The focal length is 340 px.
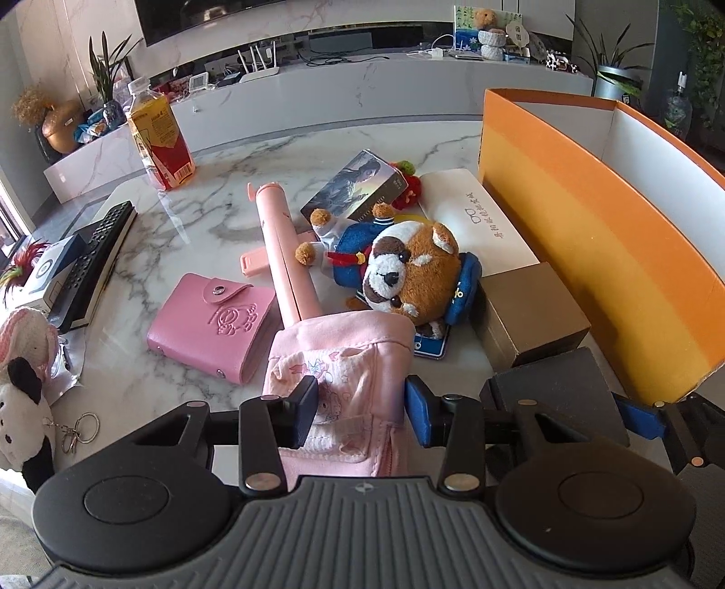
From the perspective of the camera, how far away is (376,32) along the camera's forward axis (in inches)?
53.58

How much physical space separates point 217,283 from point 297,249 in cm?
7.6

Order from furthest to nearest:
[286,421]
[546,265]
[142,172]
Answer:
1. [142,172]
2. [546,265]
3. [286,421]

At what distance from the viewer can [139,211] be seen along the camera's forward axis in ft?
1.32

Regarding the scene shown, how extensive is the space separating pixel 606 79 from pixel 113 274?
2.00 m

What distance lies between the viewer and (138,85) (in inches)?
12.13

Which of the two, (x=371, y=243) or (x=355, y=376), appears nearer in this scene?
(x=355, y=376)

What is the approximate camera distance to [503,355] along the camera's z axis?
192 mm

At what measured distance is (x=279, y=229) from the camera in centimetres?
26.5

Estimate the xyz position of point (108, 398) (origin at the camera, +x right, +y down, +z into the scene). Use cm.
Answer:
(-21.5, 8.0, 21.7)

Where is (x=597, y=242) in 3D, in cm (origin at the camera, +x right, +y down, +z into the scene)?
(15.9, -4.1, 18.8)

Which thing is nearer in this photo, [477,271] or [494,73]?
[477,271]

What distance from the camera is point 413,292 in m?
0.20

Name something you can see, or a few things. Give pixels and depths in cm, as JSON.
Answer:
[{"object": "pink fabric pouch", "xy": [344, 362], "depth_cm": 14.1}, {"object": "white long box", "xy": [480, 226], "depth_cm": 25.9}, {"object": "blue card", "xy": [431, 346], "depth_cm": 22.2}, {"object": "plush dog", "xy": [408, 271], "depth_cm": 19.9}, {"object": "juice bottle", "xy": [158, 140], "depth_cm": 36.5}, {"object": "pink wallet", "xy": [212, 326], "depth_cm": 22.8}]

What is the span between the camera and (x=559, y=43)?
1276 millimetres

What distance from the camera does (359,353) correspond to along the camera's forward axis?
0.15 metres

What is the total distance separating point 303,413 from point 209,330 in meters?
0.15

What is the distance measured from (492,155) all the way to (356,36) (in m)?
1.67
